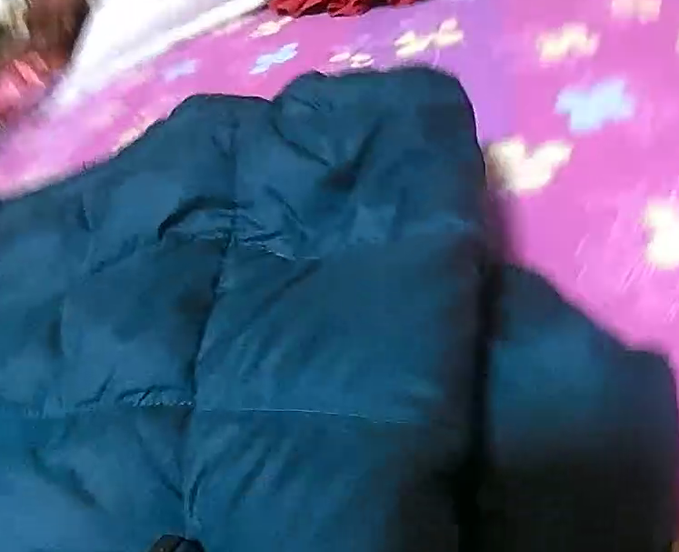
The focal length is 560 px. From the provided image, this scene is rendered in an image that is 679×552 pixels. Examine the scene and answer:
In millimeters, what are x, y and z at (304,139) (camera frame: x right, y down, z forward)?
(-12, -45, 181)

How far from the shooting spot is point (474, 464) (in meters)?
0.106

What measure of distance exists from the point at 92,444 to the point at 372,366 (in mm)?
80

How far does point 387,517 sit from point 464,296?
56mm

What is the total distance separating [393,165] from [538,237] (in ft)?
0.198

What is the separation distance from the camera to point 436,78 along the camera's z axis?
18.8 centimetres

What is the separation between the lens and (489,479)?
10.6 centimetres

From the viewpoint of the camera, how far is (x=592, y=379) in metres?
0.115

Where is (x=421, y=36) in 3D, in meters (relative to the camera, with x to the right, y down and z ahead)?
(0.046, -0.156, 0.336)

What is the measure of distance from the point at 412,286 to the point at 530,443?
4.5cm

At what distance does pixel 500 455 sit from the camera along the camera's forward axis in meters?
0.109

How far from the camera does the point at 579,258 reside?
6.81 inches

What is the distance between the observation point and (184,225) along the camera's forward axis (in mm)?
179

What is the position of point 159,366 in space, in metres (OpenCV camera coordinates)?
(-0.047, 0.022, 0.140)

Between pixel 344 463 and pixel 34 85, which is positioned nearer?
pixel 344 463

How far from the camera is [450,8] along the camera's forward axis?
357 mm

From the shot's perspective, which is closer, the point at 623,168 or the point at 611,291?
the point at 611,291

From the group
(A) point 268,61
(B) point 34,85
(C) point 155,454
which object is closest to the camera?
(C) point 155,454

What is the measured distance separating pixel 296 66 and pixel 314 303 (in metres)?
0.280

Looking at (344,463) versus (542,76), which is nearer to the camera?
(344,463)

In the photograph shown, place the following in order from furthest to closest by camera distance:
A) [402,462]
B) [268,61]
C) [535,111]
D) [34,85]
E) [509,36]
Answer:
[34,85], [268,61], [509,36], [535,111], [402,462]

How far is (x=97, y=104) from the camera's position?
0.531 m

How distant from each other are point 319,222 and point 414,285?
0.148ft
